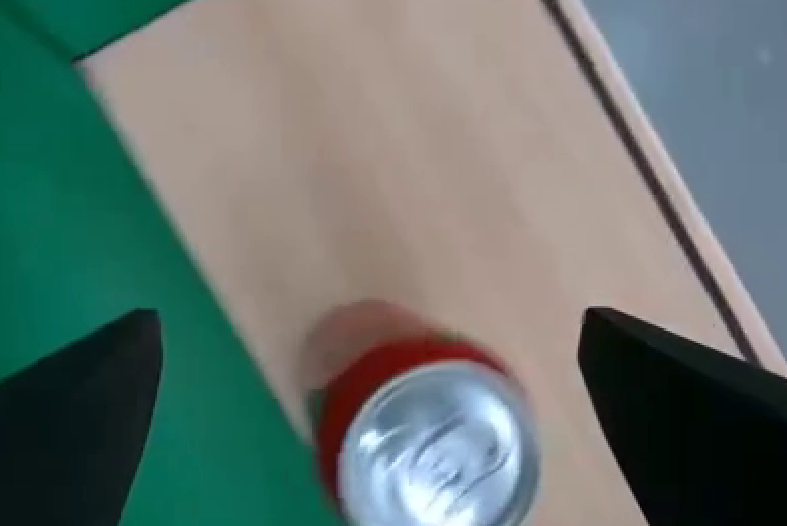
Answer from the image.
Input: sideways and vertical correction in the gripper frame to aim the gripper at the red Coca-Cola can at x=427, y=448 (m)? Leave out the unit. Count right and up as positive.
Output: [0.016, -0.057]
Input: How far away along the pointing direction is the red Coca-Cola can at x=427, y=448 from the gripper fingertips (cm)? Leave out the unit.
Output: 4.4
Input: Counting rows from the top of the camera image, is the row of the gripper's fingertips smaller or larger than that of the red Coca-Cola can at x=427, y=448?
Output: smaller
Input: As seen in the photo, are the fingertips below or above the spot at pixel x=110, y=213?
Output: below
